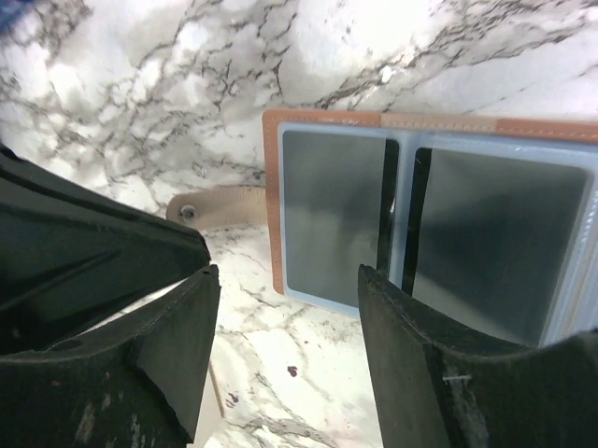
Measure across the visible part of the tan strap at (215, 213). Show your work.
Physical span: about 2.2 cm
Endpoints: (214, 189), (217, 227)
Span in pixels = sqrt((217 - 214)^2 + (227 - 189)^2) = 38 px
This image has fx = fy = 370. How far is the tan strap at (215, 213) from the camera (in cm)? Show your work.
Depth = focal length * physical span / span in pixels = 370 * 2.2 / 38 = 21.4 cm
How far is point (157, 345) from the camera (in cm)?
8.5
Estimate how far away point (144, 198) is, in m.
0.26
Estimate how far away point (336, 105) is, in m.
0.16
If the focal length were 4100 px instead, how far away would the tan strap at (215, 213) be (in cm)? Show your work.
Depth = focal length * physical span / span in pixels = 4100 * 2.2 / 38 = 237.4 cm
